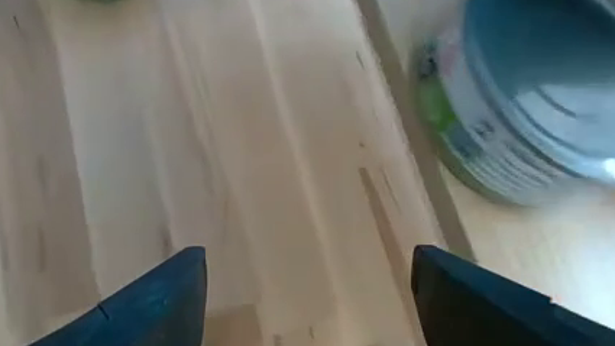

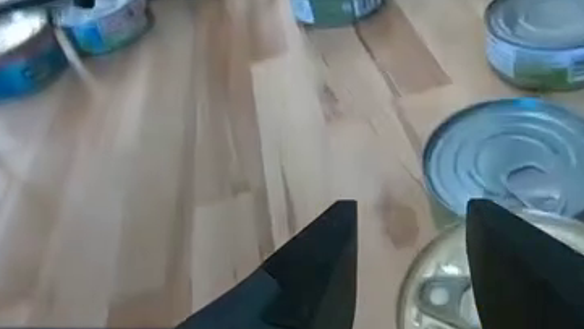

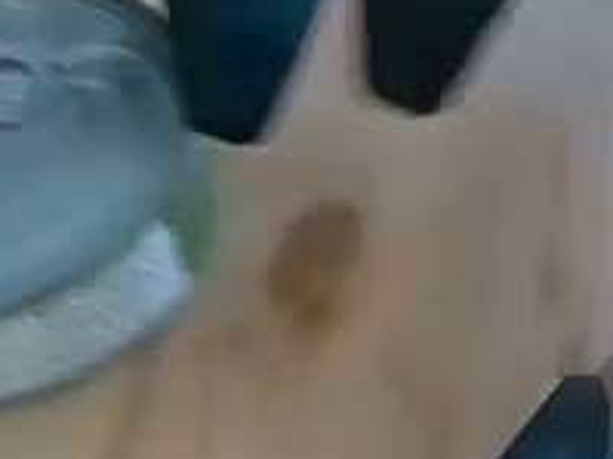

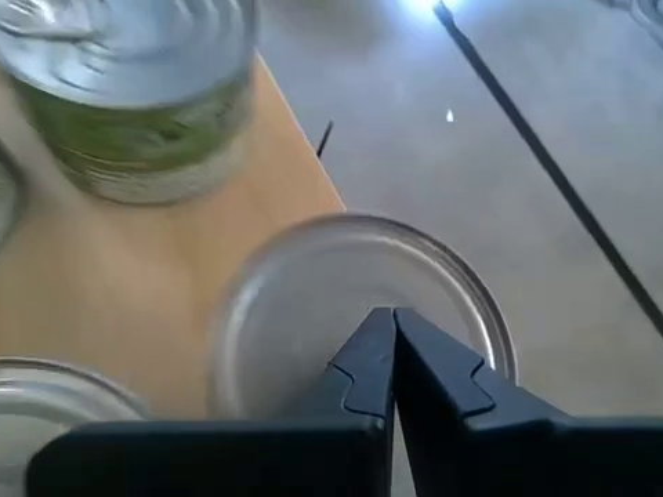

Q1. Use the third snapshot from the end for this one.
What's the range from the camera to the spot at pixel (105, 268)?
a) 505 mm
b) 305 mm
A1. b

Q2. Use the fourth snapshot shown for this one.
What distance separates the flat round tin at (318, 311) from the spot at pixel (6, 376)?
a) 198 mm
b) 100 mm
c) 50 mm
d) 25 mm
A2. b

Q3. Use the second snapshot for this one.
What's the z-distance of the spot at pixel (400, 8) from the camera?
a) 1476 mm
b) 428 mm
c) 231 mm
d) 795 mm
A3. b

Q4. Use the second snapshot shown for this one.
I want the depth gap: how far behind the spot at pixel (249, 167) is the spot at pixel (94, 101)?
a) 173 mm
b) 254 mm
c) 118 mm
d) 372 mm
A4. c

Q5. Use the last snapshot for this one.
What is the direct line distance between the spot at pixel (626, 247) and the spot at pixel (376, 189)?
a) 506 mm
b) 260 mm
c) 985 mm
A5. c

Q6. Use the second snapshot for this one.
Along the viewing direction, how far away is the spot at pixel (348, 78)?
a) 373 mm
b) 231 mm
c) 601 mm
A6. a

